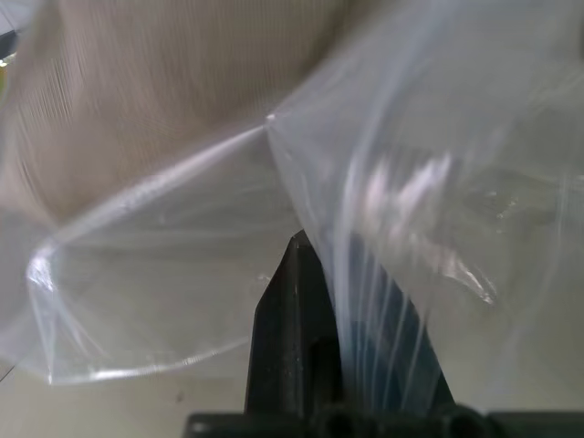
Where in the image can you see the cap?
[165, 82]

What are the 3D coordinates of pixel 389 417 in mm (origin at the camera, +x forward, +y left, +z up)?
(47, -13, -26)

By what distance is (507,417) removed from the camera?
47mm

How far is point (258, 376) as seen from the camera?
6.3cm

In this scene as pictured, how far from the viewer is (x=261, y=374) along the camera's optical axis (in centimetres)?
6.3

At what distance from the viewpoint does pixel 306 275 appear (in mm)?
72

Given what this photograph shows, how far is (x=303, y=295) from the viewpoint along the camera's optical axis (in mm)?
67

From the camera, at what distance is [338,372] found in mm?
60

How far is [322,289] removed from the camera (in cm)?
6.8

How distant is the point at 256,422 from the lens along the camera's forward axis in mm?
50
